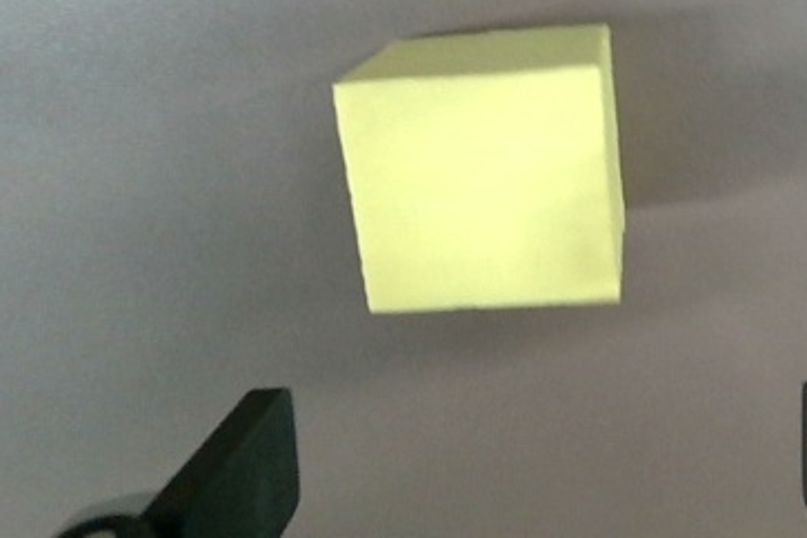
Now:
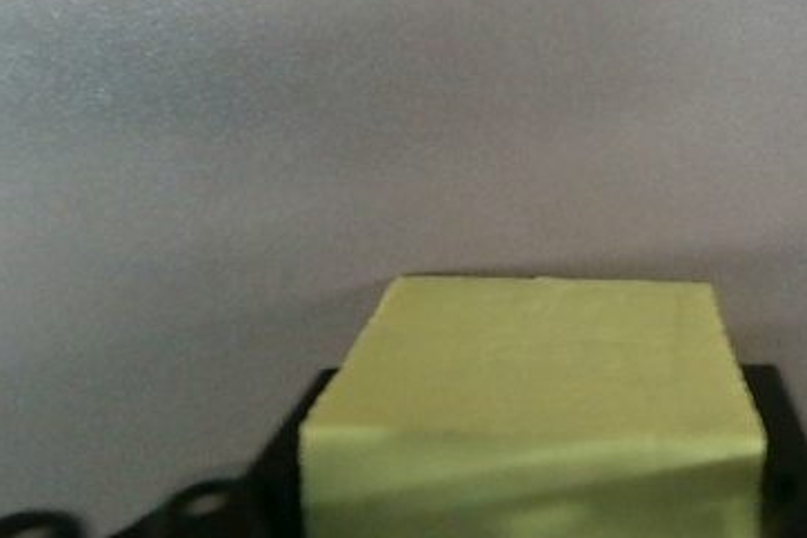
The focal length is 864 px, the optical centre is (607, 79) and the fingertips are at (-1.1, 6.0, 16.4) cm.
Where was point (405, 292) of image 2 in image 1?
[400, 45]
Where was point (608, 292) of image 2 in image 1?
[533, 32]
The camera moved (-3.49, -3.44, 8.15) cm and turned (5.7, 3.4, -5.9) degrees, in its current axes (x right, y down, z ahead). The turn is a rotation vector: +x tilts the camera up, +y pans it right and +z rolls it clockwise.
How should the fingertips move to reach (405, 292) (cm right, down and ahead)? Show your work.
In image 1: (400, 45)
Lens distortion: small
Without the rotation = (400, 45) rotated by (-5.7, -3.4, 5.9) degrees = (345, 107)
Shift in y = 107 - 292 = -185 px
Pixels from centre = 107 - 79 = 28 px
Depth = (focal length * move down - pixels from centre * move ahead) / shift = (864 * (-3.44) - 28 * 8.15) / (-185) = (-2972.16 - 228.2) / (-185) = -3200.36 / (-185) = 17.3 cm
Right of the camera = (x - centre x) * depth / focal length = (405 - 607) * 17.3 / 864 = -4.0 cm
Down from the camera = (y - centre y) * depth / focal length = (292 - 79) * 17.3 / 864 = 4.3 cm
From the fingertips = (right, down, depth) - fingertips = (-4.0, 4.3, 17.3) - (-1.1, 6.0, 16.4) = (-2.9, -1.7, 0.9) cm
Between the fingers? maybe
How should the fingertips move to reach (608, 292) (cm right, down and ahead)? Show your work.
In image 1: (533, 32)
Lens distortion: small
Without the rotation = (533, 32) rotated by (-5.7, -3.4, 5.9) degrees = (482, 108)
Shift in y = 108 - 292 = -184 px
Pixels from centre = 108 - 79 = 29 px
Depth = (focal length * move down - pixels from centre * move ahead) / shift = (864 * (-3.44) - 29 * 8.15) / (-184) = (-2972.16 - 236.35) / (-184) = -3208.51 / (-184) = 17.4 cm
Right of the camera = (x - centre x) * depth / focal length = (608 - 607) * 17.4 / 864 = 0.0 cm
Down from the camera = (y - centre y) * depth / focal length = (292 - 79) * 17.4 / 864 = 4.3 cm
From the fingertips = (right, down, depth) - fingertips = (0.0, 4.3, 17.4) - (-1.1, 6.0, 16.4) = (1.1, -1.7, 1.0) cm
Between the fingers? maybe
